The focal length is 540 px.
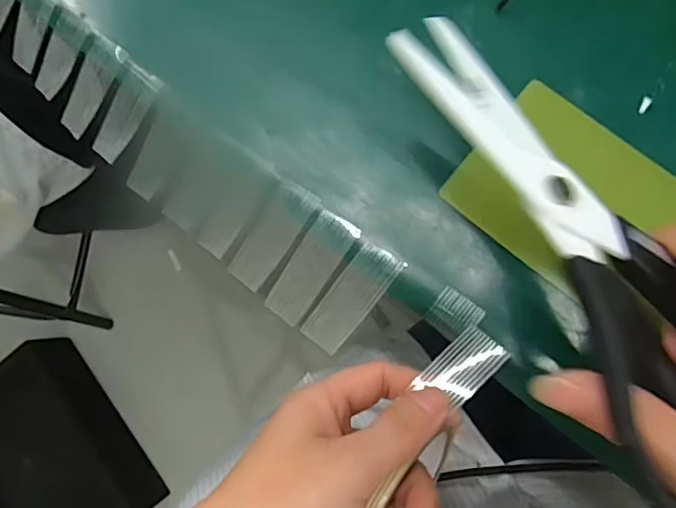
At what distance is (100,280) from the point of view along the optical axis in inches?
39.80

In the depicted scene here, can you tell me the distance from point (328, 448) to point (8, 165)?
53.7 cm

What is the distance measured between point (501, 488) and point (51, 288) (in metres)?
0.89

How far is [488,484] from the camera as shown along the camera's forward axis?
1.105ft

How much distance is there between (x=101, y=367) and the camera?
40.91 inches

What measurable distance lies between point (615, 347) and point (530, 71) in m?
0.13

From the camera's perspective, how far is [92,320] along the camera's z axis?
3.229ft

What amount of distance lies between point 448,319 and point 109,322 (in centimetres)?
92.7

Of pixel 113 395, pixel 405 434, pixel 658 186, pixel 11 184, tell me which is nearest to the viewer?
pixel 405 434

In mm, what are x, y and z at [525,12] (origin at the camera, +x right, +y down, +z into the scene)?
(83, -107, 238)

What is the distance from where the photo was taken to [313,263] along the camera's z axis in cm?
24.6

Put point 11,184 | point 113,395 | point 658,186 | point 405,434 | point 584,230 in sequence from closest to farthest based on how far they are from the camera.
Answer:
point 584,230 < point 405,434 < point 658,186 < point 11,184 < point 113,395

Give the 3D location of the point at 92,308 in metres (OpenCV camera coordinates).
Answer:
(-0.464, 0.104, 1.016)

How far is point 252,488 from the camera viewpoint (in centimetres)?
17.2

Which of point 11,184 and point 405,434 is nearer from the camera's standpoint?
point 405,434

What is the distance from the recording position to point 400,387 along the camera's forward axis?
22.4cm

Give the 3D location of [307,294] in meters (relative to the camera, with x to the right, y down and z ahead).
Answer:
(-0.014, 0.019, 0.248)

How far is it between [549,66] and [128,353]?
3.227ft

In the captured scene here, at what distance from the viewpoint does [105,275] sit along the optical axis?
100.9cm

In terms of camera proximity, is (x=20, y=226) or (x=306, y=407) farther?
(x=20, y=226)

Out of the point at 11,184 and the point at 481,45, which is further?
the point at 11,184

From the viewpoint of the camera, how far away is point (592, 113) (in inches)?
8.95

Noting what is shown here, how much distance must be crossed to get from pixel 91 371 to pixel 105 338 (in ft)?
0.21
